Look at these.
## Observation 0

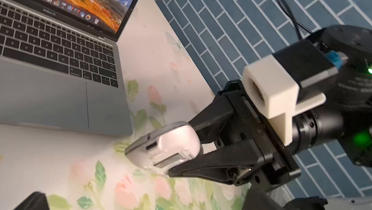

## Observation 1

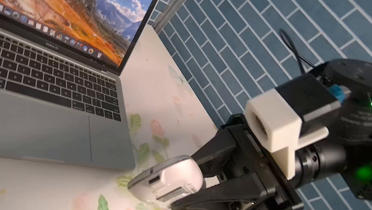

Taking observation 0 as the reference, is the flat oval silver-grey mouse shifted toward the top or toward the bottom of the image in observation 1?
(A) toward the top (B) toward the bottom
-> B
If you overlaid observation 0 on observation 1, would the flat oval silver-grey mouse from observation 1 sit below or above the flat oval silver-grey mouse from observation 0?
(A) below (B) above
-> A
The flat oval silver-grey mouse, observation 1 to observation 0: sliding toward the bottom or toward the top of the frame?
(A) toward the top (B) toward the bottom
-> A
